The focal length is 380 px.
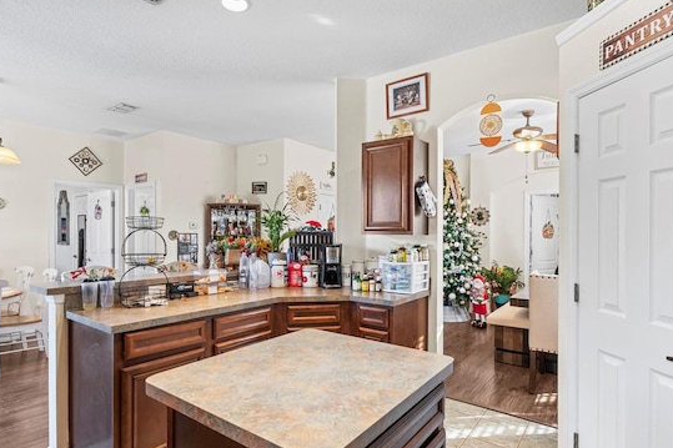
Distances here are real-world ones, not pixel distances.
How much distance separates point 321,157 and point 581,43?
206 inches

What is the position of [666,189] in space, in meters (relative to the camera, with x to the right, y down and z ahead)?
(1.28, -0.13, 1.45)

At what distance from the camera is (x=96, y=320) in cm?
202

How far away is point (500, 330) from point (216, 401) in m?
3.69

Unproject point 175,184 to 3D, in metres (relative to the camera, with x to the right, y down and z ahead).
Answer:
(-2.41, -0.59, 5.70)

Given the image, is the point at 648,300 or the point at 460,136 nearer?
the point at 648,300

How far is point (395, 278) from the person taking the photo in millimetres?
3051

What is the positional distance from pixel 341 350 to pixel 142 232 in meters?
5.20

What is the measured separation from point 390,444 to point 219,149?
5996 millimetres

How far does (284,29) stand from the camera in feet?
9.27

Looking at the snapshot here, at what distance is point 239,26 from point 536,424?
3.59 metres

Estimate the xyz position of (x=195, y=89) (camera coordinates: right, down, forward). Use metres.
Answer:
(-1.48, -1.41, 4.01)

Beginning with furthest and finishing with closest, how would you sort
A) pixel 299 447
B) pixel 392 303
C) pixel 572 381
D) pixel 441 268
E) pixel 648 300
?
pixel 441 268
pixel 392 303
pixel 572 381
pixel 648 300
pixel 299 447

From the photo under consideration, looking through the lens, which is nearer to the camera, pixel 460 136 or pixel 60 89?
pixel 60 89

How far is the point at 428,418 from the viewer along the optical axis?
4.11ft

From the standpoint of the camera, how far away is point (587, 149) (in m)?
1.82

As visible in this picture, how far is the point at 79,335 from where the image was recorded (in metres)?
2.16

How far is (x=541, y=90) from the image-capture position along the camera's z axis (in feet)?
9.02

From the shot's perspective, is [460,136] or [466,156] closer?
[460,136]

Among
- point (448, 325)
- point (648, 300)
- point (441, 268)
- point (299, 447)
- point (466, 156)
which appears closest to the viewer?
point (299, 447)

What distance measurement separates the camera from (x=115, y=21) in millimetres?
2708

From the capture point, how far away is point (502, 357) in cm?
399

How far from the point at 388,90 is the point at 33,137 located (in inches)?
194
